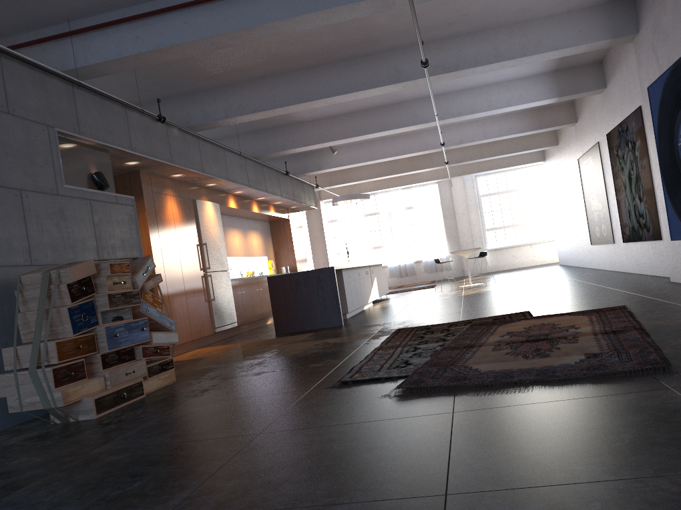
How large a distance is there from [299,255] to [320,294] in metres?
6.27

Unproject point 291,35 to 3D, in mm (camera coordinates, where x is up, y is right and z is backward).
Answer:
(2833, -630, -7705)

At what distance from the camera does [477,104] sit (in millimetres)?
11282

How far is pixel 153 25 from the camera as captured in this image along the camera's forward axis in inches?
251

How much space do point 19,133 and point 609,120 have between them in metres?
9.67

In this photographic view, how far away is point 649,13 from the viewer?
7487 millimetres

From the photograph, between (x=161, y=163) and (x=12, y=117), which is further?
(x=161, y=163)

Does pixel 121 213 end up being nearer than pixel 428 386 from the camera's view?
No

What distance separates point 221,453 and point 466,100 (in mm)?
9654

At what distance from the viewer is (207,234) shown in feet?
33.6

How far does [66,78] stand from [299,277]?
455 centimetres

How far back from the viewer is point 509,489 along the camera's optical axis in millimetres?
2013

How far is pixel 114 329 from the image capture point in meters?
5.25

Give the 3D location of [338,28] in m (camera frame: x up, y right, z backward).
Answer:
(2.93, -0.03, -7.70)

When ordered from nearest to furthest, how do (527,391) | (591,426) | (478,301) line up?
(591,426)
(527,391)
(478,301)

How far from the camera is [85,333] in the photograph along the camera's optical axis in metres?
5.15

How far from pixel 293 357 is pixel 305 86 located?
4.46 meters

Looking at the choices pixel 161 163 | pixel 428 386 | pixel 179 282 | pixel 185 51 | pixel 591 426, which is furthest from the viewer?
pixel 179 282

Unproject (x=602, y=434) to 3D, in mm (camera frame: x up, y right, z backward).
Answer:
(-749, 1093, -2405)

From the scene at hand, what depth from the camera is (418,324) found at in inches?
308

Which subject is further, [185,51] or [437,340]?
[185,51]

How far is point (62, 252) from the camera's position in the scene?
5.90 m

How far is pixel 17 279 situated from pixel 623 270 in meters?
10.5
